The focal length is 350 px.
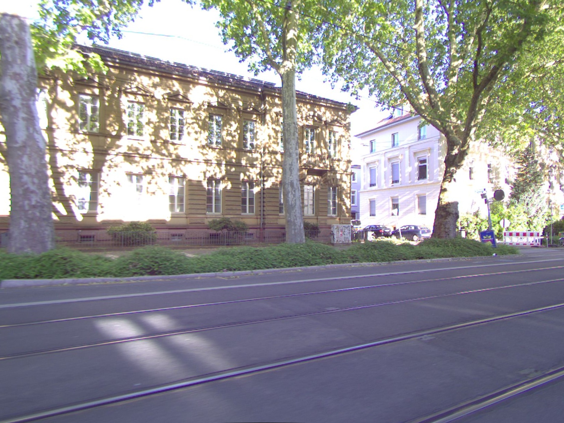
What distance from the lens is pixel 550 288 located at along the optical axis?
319 inches

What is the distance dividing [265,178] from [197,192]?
4929 mm

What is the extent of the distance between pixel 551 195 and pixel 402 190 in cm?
2432

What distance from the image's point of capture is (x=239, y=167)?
77.9ft

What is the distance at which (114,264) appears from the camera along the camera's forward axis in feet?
30.1

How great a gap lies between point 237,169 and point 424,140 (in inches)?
880

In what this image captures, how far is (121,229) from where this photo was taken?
17172mm

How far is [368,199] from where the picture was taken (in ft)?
144

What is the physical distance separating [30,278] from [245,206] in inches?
661

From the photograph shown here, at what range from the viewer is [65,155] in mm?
18331

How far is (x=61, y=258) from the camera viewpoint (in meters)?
8.67

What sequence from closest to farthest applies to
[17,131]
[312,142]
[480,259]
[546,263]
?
[17,131] < [546,263] < [480,259] < [312,142]

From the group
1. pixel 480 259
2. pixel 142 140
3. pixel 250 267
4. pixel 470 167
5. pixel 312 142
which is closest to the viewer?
pixel 250 267

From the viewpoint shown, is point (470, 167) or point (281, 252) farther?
point (470, 167)

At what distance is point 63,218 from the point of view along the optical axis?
1817 centimetres

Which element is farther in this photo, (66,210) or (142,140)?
(142,140)

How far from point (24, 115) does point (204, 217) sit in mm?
14415

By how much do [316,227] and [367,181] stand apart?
22806 mm

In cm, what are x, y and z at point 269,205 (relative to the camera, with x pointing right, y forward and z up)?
(-92, 2433, 40)

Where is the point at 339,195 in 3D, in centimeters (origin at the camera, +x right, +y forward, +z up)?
(452, 2763, 125)

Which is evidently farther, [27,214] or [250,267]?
[250,267]

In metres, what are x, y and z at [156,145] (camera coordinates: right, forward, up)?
(-7.67, 20.93, 3.87)

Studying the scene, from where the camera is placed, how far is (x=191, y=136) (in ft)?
72.4
